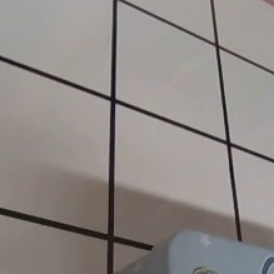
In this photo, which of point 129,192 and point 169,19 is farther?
point 169,19

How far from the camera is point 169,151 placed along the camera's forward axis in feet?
1.110

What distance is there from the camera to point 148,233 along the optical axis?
29.3cm

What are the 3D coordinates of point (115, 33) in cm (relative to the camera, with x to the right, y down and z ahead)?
(-1.6, -7.4, 37.1)

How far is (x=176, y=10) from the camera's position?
0.430m

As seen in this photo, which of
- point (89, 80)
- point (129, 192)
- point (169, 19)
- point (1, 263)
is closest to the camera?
point (1, 263)

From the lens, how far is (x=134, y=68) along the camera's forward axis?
363mm

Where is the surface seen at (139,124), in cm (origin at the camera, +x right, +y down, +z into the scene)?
(0.1, -0.8, 33.7)

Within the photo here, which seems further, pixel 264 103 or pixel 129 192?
pixel 264 103

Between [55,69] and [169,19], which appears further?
[169,19]

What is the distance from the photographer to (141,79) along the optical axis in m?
0.361

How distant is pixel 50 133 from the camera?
0.958 feet

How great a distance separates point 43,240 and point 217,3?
30.5 cm

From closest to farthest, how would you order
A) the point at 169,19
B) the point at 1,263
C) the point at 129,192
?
the point at 1,263
the point at 129,192
the point at 169,19

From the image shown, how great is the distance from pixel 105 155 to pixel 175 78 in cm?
10.6

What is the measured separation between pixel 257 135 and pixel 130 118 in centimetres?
12.1

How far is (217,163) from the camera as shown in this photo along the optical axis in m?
0.359

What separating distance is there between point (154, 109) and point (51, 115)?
8.3cm

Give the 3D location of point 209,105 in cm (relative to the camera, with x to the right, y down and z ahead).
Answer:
(5.5, -2.3, 38.9)

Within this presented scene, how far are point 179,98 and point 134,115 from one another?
5.0cm

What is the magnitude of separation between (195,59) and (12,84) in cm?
16.8

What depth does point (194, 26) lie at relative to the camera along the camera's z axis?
0.432m

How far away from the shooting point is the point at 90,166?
0.968 ft
